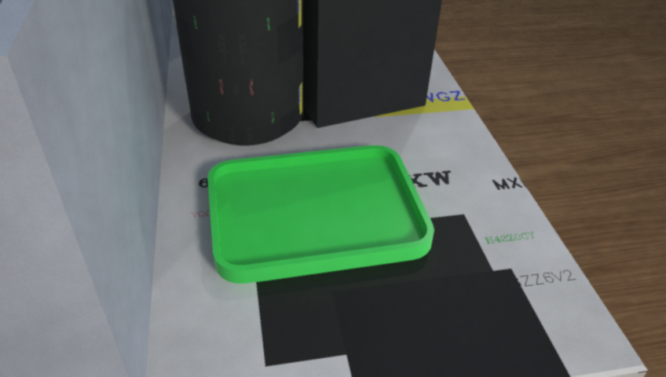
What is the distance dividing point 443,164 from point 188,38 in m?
0.181

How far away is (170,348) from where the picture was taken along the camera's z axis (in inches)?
10.70

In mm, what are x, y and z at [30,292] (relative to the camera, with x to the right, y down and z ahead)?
(-99, 34, 187)

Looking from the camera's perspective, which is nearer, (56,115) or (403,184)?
(56,115)

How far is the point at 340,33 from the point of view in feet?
1.208

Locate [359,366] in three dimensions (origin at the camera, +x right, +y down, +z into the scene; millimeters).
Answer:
(12, 83, 267)

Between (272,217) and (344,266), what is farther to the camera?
(272,217)

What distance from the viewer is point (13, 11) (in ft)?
0.503

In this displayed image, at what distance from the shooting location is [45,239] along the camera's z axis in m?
0.174

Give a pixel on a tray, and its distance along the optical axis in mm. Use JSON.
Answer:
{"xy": [314, 214], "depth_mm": 339}

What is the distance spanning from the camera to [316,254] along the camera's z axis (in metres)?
0.316

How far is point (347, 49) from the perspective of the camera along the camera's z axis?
378 millimetres

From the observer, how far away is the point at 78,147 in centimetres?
18.8

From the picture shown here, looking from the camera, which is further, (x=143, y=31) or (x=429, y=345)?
(x=143, y=31)

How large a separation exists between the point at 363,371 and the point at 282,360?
38 millimetres

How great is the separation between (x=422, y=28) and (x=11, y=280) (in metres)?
0.298

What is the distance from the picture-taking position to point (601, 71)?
2272 millimetres

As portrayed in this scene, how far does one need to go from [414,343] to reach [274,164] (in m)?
0.150
